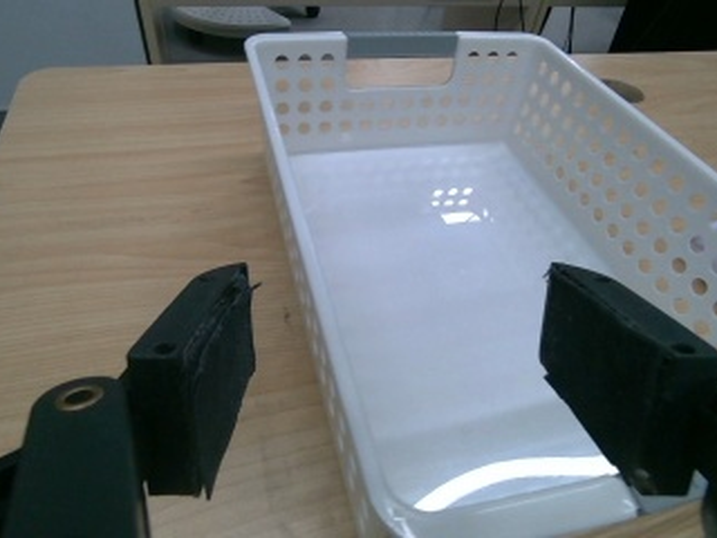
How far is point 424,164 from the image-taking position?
0.358 metres

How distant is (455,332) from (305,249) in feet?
0.384

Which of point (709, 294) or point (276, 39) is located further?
point (276, 39)

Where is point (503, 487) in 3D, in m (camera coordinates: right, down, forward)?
(0.060, 0.091, 0.203)

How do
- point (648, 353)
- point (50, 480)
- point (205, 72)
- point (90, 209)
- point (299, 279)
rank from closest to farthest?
point (50, 480) < point (648, 353) < point (299, 279) < point (90, 209) < point (205, 72)

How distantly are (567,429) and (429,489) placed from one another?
0.244 ft

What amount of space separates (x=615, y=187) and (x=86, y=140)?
35.3cm

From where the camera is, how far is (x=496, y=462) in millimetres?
210

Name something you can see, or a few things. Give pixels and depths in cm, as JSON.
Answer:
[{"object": "basket", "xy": [590, 144], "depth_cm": 30.7}]

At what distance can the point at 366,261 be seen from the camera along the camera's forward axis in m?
0.283

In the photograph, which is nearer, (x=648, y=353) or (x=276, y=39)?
(x=648, y=353)

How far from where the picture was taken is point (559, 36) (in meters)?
1.663

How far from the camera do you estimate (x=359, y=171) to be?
0.343 meters

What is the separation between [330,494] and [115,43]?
1335 mm

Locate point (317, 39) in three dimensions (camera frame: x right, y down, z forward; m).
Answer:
(-0.026, -0.143, 0.300)

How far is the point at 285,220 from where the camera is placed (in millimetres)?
224

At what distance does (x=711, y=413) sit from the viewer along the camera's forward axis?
0.224ft

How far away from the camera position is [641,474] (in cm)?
7.3
